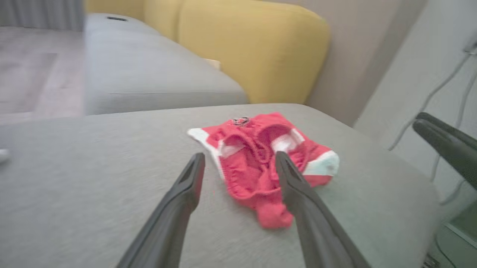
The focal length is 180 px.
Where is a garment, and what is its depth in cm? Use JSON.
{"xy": [244, 142], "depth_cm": 24.7}
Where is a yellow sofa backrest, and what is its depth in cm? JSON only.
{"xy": [265, 37], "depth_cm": 71.5}
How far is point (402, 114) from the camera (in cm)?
84.8
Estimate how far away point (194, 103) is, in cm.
64.0
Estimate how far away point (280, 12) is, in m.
0.683
